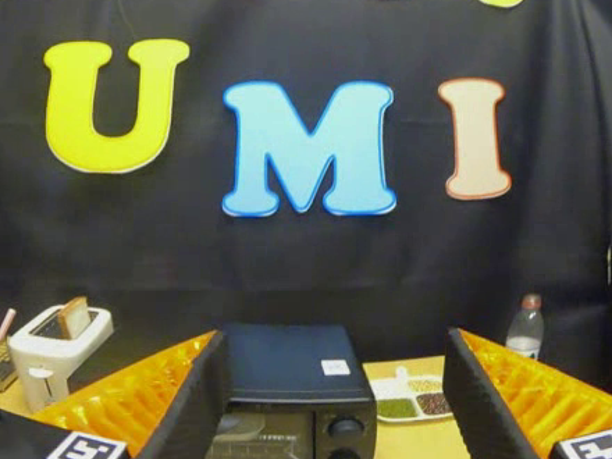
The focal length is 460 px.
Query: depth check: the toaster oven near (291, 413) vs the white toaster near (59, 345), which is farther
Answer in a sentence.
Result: In this photo, of the toaster oven near (291, 413) and the white toaster near (59, 345), the more distant one is the white toaster.
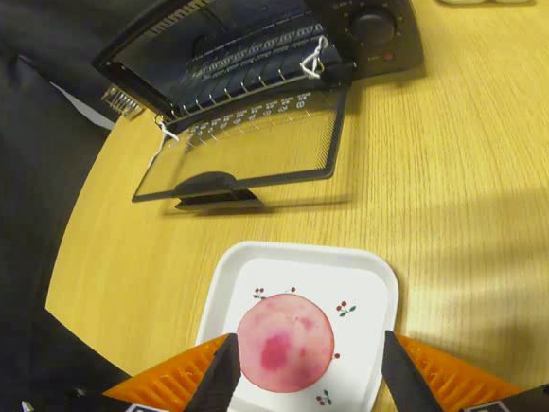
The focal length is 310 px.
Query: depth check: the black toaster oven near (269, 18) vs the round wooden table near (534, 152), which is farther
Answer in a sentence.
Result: In this photo, of the black toaster oven near (269, 18) and the round wooden table near (534, 152), the more distant one is the black toaster oven.
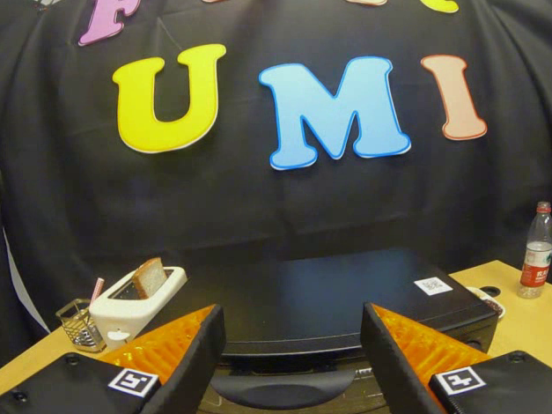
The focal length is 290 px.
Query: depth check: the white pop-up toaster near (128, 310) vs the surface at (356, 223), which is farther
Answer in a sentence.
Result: In this photo, of the white pop-up toaster near (128, 310) and the surface at (356, 223), the more distant one is the surface at (356, 223).
